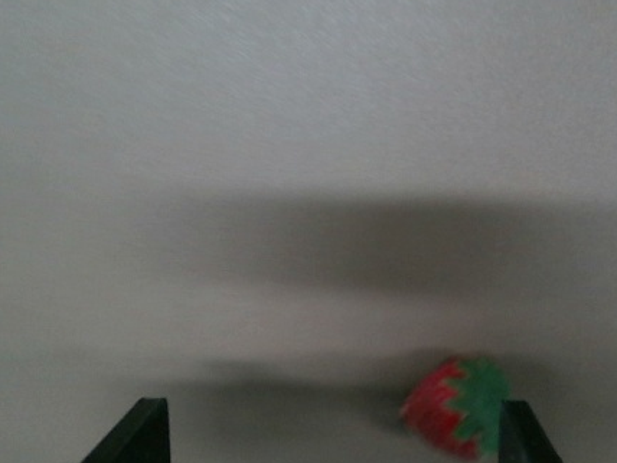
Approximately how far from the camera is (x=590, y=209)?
0.172 meters

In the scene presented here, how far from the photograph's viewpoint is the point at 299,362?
0.633ft

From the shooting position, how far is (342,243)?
184 mm

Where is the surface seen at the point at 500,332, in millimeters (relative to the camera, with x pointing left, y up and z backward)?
(-64, -34, -183)

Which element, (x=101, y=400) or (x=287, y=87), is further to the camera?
(x=101, y=400)

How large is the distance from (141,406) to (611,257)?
0.148 m

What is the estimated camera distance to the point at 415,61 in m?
0.171

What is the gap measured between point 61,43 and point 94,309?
87mm

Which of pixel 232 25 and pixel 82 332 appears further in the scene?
pixel 82 332

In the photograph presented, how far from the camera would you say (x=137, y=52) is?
0.181m

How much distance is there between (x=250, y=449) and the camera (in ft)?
0.658

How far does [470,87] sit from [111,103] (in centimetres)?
11.5

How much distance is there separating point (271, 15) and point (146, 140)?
0.187ft

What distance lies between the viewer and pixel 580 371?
18.2 centimetres

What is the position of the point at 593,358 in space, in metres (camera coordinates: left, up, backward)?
(-0.096, -0.043, -0.180)

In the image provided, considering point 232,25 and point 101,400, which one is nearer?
point 232,25

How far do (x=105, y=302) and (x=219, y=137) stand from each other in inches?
2.68

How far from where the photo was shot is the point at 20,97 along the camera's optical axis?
0.188 meters

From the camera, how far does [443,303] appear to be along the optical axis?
0.602ft

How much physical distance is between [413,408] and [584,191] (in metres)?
0.090

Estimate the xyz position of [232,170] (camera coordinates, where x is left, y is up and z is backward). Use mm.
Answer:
(24, 20, -184)
